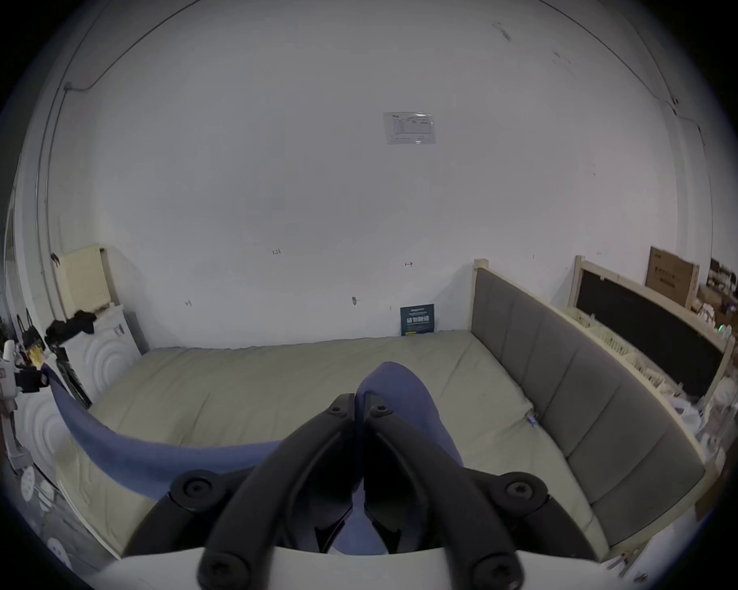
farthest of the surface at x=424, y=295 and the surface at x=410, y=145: the surface at x=424, y=295
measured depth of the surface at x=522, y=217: 38.8 in
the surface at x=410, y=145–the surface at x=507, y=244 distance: 26.9 in
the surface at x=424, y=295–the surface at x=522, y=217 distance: 27.1 in
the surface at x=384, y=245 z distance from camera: 40.2 in
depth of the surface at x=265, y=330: 44.7 in
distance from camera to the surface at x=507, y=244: 40.7 in
